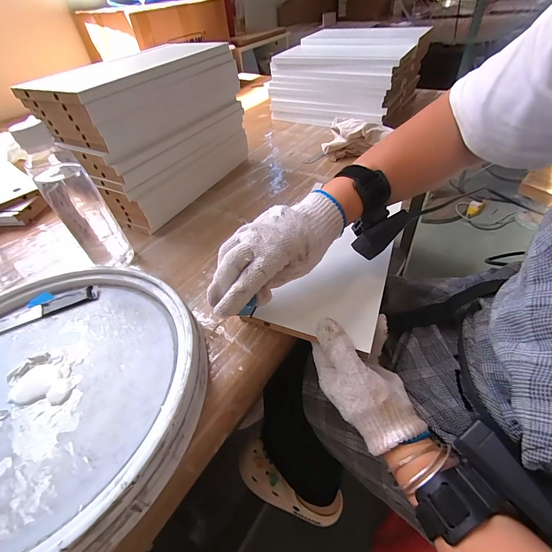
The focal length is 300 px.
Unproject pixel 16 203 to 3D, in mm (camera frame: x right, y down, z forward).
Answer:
(-463, -129, 535)

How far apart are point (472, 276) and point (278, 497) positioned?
1.916 feet

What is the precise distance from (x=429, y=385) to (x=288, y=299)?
0.175 metres

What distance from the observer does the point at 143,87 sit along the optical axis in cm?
40.3

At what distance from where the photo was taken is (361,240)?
13.02 inches

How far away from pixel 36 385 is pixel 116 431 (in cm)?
10.1

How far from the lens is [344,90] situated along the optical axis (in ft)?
2.257

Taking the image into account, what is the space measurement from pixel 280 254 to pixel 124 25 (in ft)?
3.987

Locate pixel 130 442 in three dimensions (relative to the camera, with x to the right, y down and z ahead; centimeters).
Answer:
(-11.5, 13.1, 23.6)

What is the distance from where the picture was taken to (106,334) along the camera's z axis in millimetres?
316

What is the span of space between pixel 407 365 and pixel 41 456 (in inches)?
13.82

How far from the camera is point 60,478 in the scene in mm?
222

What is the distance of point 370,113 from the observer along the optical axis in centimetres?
68.5

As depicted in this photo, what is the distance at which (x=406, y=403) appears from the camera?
28.0 cm

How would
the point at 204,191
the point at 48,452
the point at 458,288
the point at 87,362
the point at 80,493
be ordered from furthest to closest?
the point at 204,191
the point at 458,288
the point at 87,362
the point at 48,452
the point at 80,493

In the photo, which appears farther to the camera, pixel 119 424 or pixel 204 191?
pixel 204 191

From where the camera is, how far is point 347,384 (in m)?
0.276

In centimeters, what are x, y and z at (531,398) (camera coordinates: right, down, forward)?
(14.3, 6.9, 16.8)

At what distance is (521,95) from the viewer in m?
0.243

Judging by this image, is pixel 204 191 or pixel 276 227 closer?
pixel 276 227

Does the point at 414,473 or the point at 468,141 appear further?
the point at 468,141

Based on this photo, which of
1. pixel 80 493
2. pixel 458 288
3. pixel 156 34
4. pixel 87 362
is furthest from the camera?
pixel 156 34

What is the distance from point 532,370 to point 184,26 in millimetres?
1422
